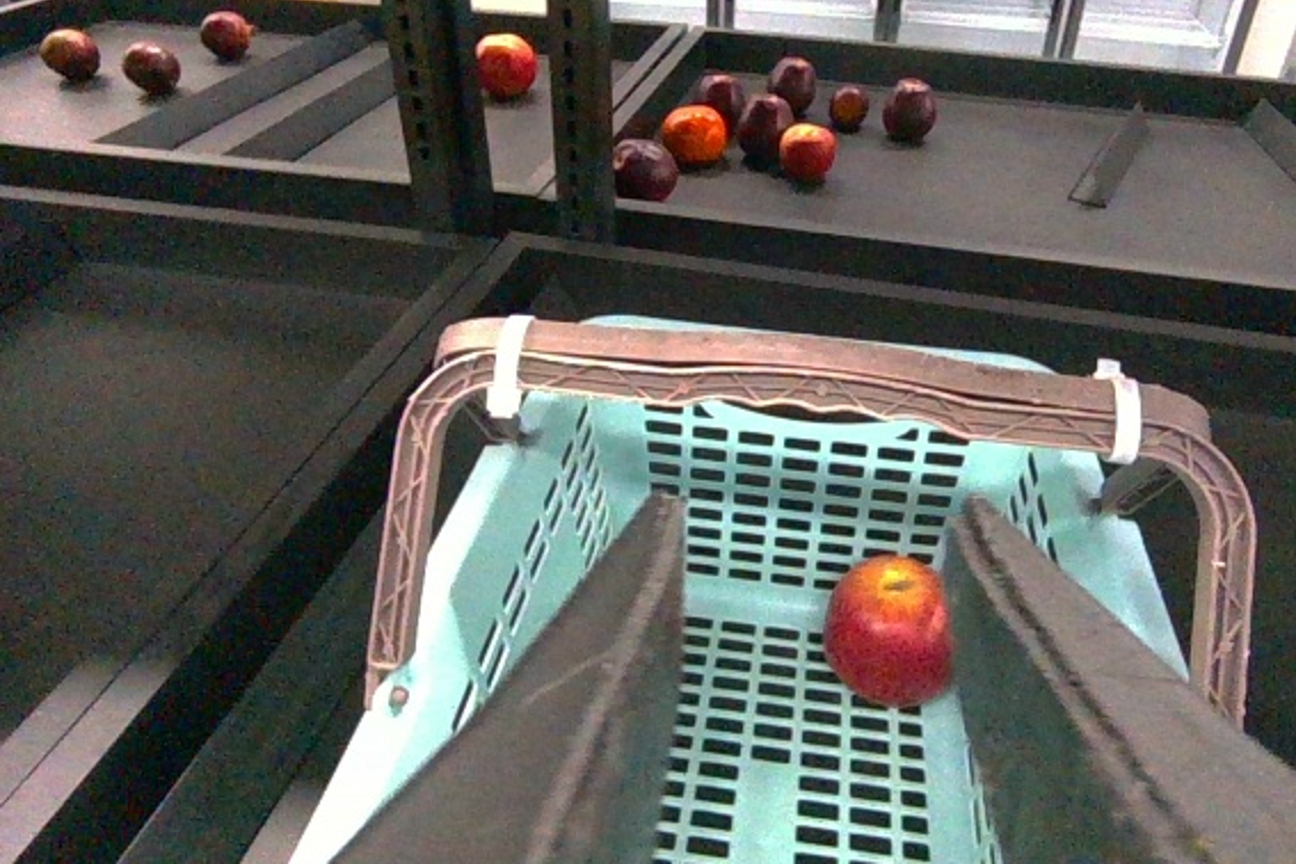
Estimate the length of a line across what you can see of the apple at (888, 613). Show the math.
Physical span ≈ 8.5 cm
Endpoints: (888, 554), (888, 707)
Span in the image = 707 − 554 = 153 px
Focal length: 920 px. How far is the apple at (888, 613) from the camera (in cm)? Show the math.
Distance = focal length × physical span / span in the image = 920 × 8.5 / 153 = 51.1 cm
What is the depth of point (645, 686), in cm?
7.5
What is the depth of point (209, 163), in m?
1.014
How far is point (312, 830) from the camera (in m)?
0.286
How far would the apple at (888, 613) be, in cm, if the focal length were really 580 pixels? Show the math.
Distance = focal length × physical span / span in the image = 580 × 8.5 / 153 = 32.2 cm
